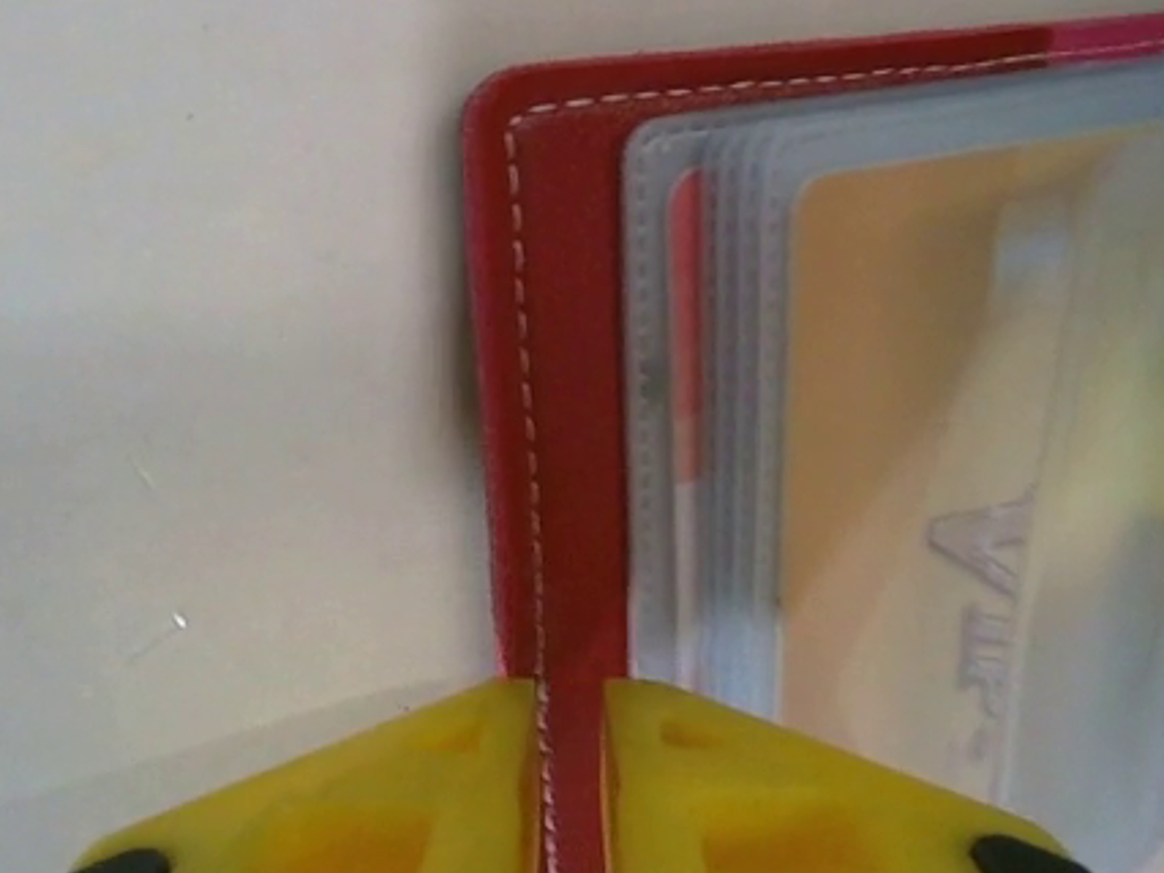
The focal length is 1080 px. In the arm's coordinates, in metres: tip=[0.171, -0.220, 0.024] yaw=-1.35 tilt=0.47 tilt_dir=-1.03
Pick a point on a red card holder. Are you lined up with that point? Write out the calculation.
Red card holder: pixel (546, 124)
Spot straight below the gripper: (546, 702)
Gap right in the picture ≈ 0.001 m
Gap up in the picture ≈ 0.052 m
Picture right, in the arm's axes = (cos(yaw), sin(yaw)) = (cos(-1.35), sin(-1.35)) = (0.219, -0.976)
Picture up, in the arm's axes = (-sin(yaw), cos(yaw)) = (0.976, 0.219)
Move = gap right × picture right + gap up × picture up = 0.001 × (0.219, -0.976) + 0.052 × (0.976, 0.219) = (0.051, 0.010) m
Goal = tip + move = (0.171, -0.220) + (0.051, 0.010) = (0.222, -0.210) m
Distance to move = √(0.051² + 0.010²) = 0.052 m
Lined up (within 0.02 m)? 0.052 ≥ 0.02, so no
